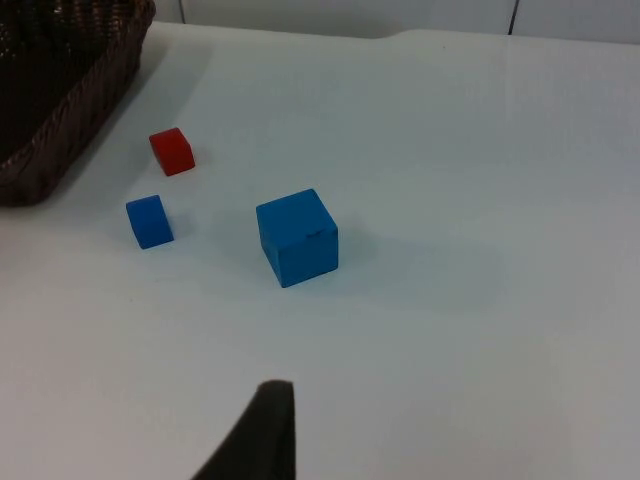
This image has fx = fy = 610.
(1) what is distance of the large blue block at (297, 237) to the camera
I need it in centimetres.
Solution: The large blue block at (297, 237) sits about 45.2 centimetres away.
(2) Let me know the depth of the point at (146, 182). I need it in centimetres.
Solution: The depth is 56.6 centimetres.
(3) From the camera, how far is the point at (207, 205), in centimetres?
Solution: 54.5 centimetres, roughly.
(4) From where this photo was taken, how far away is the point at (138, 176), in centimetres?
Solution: Looks like 57.2 centimetres.
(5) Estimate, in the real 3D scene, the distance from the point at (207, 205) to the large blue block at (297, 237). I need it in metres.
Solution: Roughly 0.129 metres in a straight line.
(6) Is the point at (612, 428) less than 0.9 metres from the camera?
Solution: Yes.
